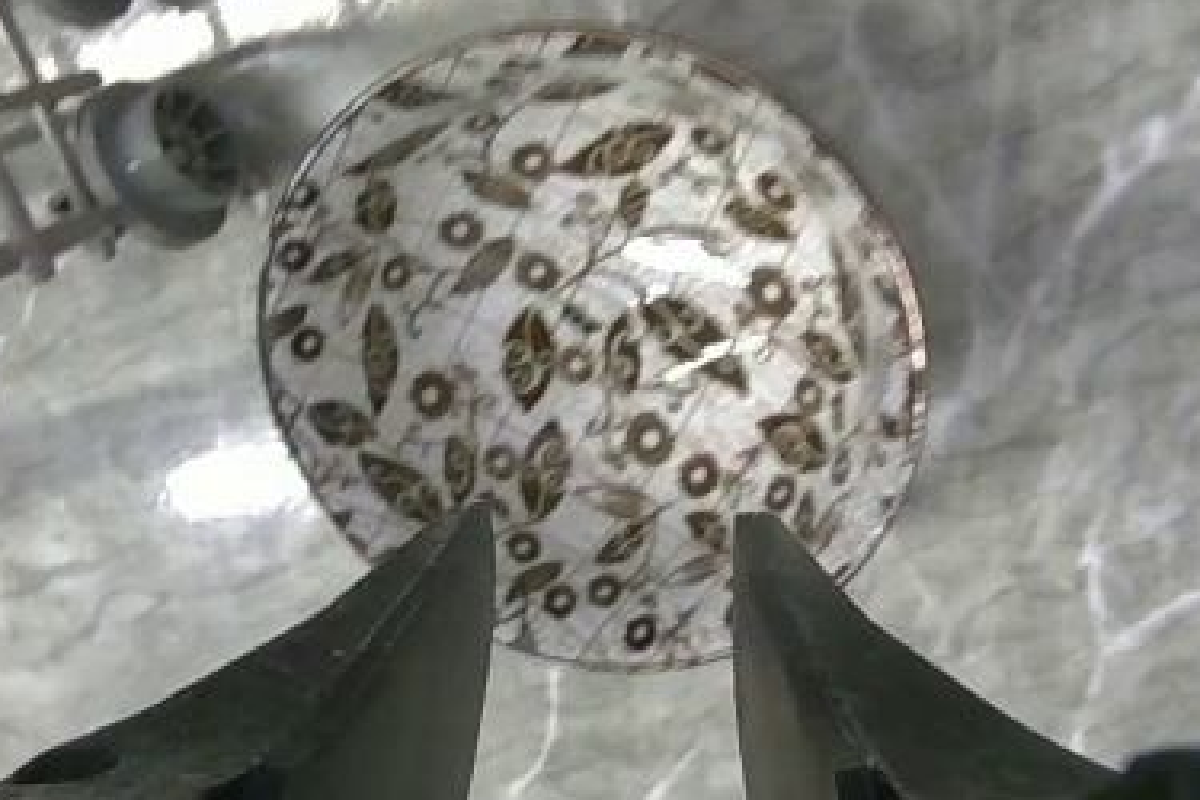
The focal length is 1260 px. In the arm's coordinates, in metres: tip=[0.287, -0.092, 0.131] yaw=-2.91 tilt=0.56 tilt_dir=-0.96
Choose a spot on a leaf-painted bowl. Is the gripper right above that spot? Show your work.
Leaf-painted bowl: at (580, 292)
Spot straight below the gripper: (754, 288)
Error right in the picture: about -0.037 m
Error up in the picture: about -0.004 m
Picture right, in the arm's axes = (cos(yaw), sin(yaw)) = (cos(-2.91), sin(-2.91)) = (-0.973, -0.230)
Picture up, in the arm's axes = (-sin(yaw), cos(yaw)) = (0.230, -0.973)
Move = error right * picture right + error up * picture up = -0.037 * (-0.973, -0.230) + (-0.004) * (0.230, -0.973) = (0.035, 0.012) m
New position = tip + move = (0.287, -0.092) + (0.035, 0.012) = (0.322, -0.080) m
Length of the move = sqrt(0.035^2 + 0.012^2) = 0.037 m
Lined up (within 0.02 m)? 0.037 >= 0.02, so no
